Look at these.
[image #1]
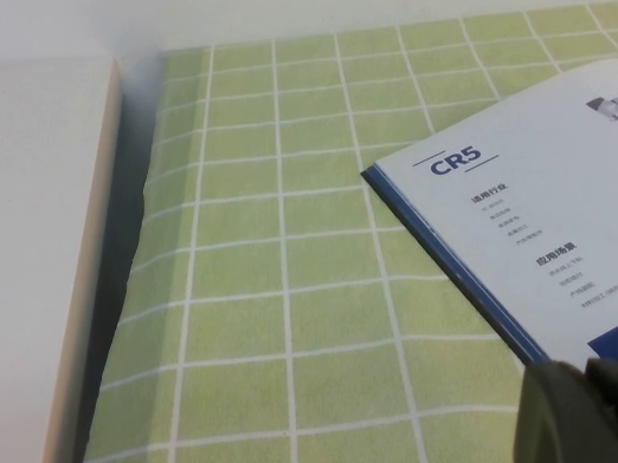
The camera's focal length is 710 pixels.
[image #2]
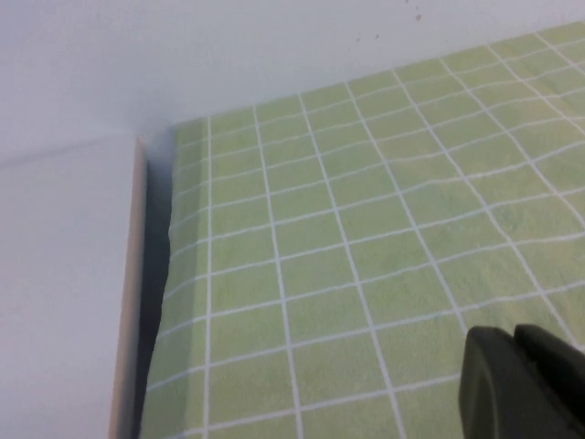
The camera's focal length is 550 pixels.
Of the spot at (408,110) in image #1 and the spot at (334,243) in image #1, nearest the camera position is the spot at (334,243) in image #1.
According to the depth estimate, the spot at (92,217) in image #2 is 47.6 cm from the camera.
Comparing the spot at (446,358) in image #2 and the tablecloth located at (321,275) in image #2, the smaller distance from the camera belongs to the spot at (446,358) in image #2.
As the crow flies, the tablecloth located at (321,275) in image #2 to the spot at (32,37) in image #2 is 35.1 cm.
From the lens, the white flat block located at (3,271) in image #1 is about 38.2 cm away.
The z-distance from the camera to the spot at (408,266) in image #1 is 36.2 cm.
